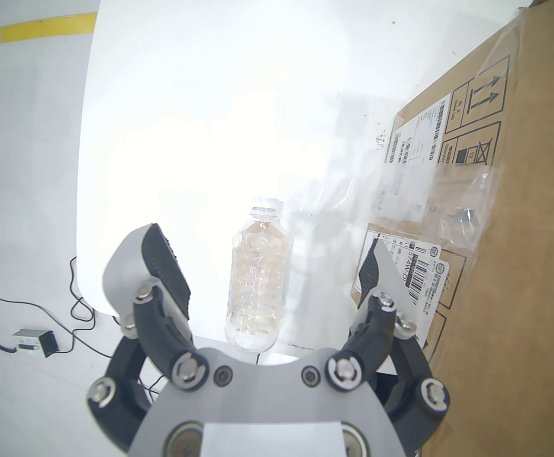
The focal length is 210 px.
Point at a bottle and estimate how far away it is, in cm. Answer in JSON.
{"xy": [260, 248], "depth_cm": 25.5}
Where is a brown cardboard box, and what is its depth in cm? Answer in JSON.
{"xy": [483, 376], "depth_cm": 9.2}
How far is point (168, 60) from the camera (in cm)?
24.8
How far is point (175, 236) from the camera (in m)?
0.288
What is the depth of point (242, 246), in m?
0.261
